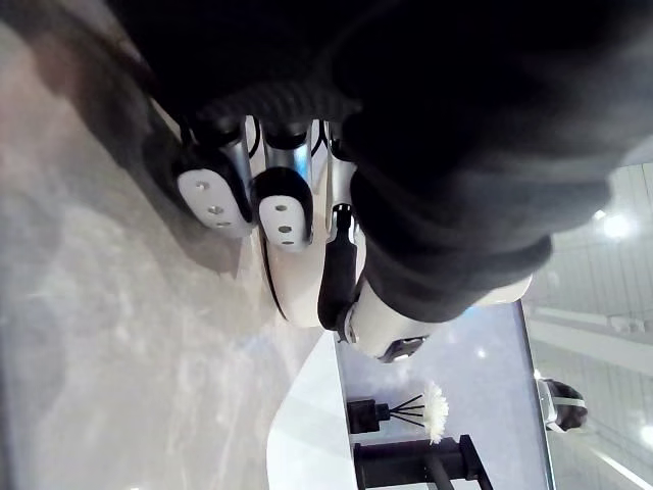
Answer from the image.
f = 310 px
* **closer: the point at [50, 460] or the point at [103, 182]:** the point at [50, 460]
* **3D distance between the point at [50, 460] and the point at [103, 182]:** 2.5 inches
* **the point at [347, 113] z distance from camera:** 2.5 inches
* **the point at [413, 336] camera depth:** 3.9 inches
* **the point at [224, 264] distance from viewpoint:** 5.8 inches
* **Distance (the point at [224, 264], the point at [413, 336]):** 3.6 inches
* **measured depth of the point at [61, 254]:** 2.8 inches
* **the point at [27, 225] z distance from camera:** 2.5 inches
